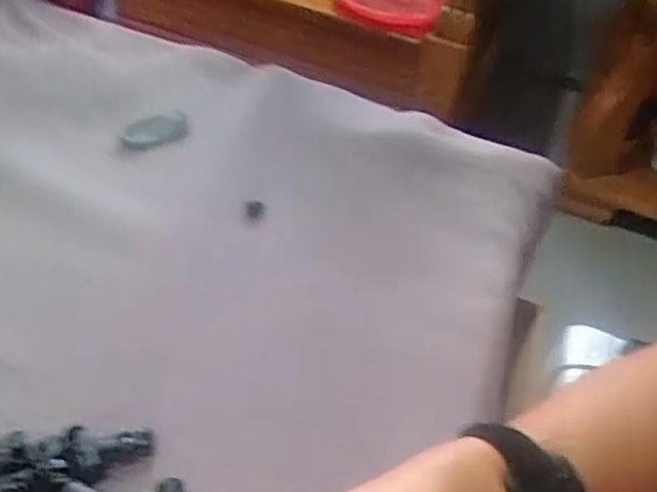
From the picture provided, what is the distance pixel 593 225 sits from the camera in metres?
1.456

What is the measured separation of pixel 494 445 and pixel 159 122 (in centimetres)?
38.0

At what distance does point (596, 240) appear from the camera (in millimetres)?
1456

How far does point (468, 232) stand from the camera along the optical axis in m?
0.467

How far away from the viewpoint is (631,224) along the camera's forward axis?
1.472 m

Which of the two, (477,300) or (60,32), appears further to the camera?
(60,32)

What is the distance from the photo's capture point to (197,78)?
0.612 metres

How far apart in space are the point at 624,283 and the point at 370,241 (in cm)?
121.0

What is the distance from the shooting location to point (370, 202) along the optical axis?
47.8 centimetres

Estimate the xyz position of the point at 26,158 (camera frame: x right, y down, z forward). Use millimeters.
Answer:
(-213, -62, 457)

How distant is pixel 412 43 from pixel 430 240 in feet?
3.088

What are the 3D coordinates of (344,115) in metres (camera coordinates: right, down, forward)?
(0.015, -0.125, 0.619)

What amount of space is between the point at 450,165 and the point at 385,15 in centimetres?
92.7

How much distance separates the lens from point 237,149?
545 mm

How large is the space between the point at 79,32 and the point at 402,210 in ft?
1.256

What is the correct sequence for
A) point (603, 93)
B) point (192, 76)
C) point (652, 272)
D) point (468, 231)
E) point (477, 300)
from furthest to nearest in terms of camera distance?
1. point (652, 272)
2. point (603, 93)
3. point (192, 76)
4. point (468, 231)
5. point (477, 300)

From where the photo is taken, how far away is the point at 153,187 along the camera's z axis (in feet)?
1.541

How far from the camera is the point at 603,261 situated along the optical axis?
1.467m

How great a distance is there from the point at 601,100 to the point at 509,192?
83.3 cm

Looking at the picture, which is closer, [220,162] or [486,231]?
[486,231]

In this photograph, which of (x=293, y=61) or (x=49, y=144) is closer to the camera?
(x=49, y=144)

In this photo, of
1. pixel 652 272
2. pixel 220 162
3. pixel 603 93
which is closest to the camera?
pixel 220 162

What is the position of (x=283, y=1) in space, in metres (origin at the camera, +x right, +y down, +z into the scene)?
(-0.099, -0.536, 1.420)
